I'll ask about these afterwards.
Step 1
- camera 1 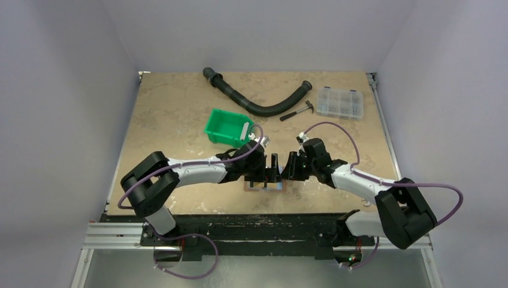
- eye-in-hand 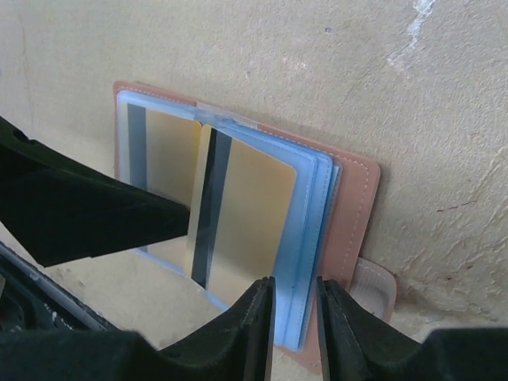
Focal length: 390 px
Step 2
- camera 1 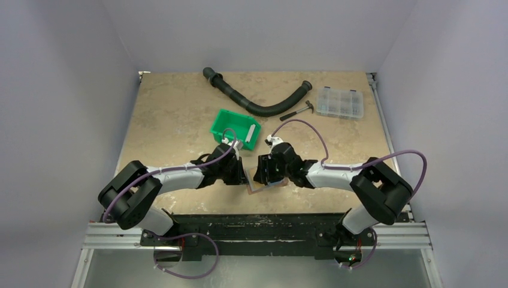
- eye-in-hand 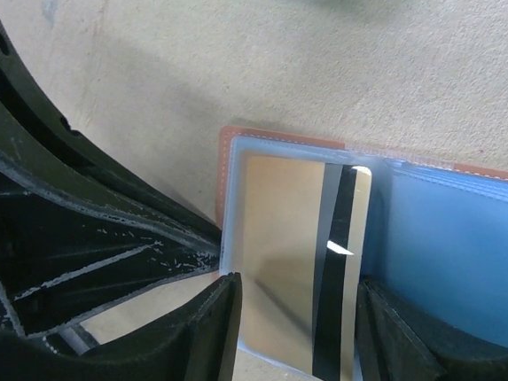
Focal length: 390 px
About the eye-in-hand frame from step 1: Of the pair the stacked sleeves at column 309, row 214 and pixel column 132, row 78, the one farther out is pixel column 132, row 78.
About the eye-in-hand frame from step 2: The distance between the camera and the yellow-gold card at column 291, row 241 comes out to 0.146 meters.
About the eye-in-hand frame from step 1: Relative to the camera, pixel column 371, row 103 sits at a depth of 0.140 meters.
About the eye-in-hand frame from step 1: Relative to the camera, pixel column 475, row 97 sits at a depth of 0.117 meters.
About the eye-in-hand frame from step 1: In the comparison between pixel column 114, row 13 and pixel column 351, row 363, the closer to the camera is pixel column 351, row 363.
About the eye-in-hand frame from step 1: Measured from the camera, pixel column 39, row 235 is 0.188 meters away.
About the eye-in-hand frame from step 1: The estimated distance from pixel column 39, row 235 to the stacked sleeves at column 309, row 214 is 0.124 meters.
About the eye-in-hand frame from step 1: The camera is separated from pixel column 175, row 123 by 0.201 meters.
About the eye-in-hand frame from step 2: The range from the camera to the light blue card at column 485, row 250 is 0.115 meters.
